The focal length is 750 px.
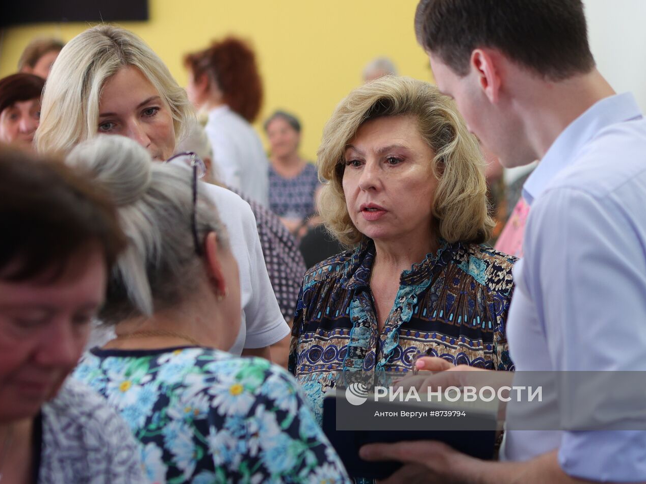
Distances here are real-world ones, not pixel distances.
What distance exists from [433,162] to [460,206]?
0.17 m

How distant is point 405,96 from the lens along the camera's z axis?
2377mm

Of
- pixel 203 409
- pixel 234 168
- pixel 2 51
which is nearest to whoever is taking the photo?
pixel 203 409

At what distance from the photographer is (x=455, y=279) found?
221 cm

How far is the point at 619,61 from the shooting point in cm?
394

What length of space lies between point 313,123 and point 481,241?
231 inches

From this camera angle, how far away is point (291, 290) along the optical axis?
9.76ft

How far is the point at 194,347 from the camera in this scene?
130 cm

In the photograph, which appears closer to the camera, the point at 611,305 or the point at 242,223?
the point at 611,305

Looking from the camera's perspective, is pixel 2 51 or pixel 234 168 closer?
pixel 234 168

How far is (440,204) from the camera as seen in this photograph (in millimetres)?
2316

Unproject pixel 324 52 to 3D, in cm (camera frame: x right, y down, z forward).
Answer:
(1, -202, 797)

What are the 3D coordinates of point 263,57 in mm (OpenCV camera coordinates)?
(-630, -1964, 7981)

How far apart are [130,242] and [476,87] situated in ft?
2.30

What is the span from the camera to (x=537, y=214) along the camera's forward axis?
1262 millimetres

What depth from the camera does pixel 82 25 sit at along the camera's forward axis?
765 centimetres

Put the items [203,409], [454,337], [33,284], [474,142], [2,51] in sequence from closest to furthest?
[33,284], [203,409], [454,337], [474,142], [2,51]

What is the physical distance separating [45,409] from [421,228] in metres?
1.47

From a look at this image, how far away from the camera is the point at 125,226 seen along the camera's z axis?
1.25m

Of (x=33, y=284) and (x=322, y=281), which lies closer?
(x=33, y=284)

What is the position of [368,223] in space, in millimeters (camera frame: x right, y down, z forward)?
(141, -56, 2301)

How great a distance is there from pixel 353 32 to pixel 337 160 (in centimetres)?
580

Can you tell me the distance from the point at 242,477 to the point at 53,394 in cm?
33
